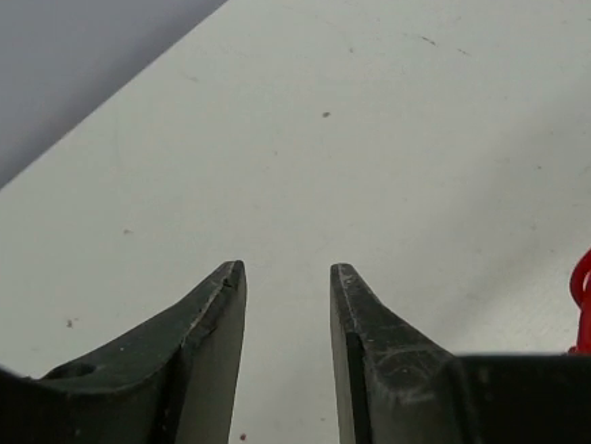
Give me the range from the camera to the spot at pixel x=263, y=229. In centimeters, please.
Approx. 43.6 cm.
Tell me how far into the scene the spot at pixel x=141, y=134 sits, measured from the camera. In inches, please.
Approx. 21.2 in.
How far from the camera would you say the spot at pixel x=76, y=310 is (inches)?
Approx. 18.3 in.
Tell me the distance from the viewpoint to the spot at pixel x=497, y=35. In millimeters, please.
Approx. 443 mm.
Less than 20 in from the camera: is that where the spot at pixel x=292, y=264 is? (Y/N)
Y.
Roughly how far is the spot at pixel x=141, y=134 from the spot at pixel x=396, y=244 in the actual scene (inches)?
Approx. 11.5 in.
